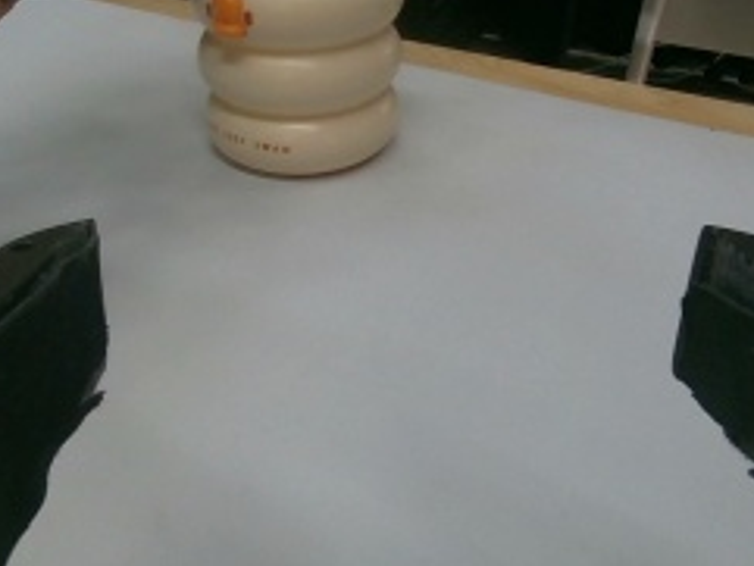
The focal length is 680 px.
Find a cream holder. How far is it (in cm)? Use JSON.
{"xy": [301, 42], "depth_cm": 29.9}
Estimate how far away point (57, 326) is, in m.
0.079
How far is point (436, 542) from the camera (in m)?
0.181
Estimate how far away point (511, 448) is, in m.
0.204
